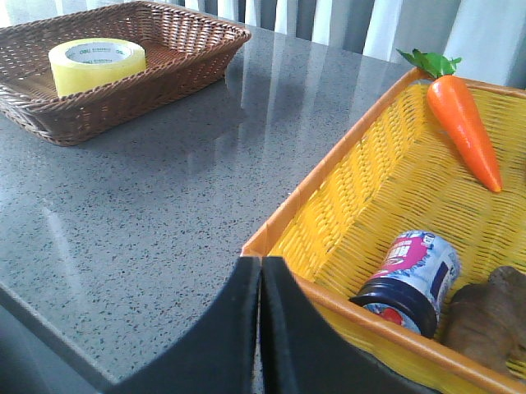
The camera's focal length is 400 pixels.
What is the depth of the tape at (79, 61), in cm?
48.5
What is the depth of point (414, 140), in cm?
47.3
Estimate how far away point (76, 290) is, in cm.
30.1
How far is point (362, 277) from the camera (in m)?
0.310
